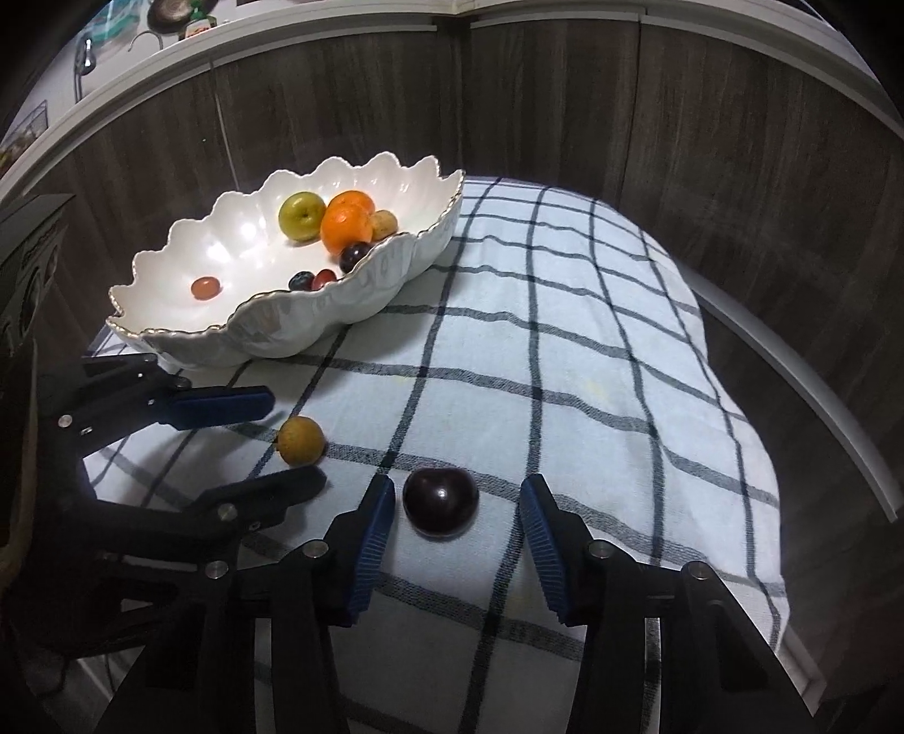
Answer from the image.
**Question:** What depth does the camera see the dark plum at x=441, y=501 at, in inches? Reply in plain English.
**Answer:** The camera is separated from the dark plum at x=441, y=501 by 4.6 in.

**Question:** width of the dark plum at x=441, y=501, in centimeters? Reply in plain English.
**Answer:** The dark plum at x=441, y=501 is roughly 2.8 cm across.

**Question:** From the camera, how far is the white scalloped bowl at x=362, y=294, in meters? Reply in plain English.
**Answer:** The distance between the lens and the white scalloped bowl at x=362, y=294 is 0.158 m.

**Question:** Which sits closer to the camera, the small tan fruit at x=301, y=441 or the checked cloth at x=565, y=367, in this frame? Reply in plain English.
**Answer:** In the depth comparison of the small tan fruit at x=301, y=441 and the checked cloth at x=565, y=367, the closer one is the small tan fruit.

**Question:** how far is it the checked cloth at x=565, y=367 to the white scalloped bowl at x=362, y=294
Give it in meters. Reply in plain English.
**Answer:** The checked cloth at x=565, y=367 and the white scalloped bowl at x=362, y=294 are 0.110 m apart.

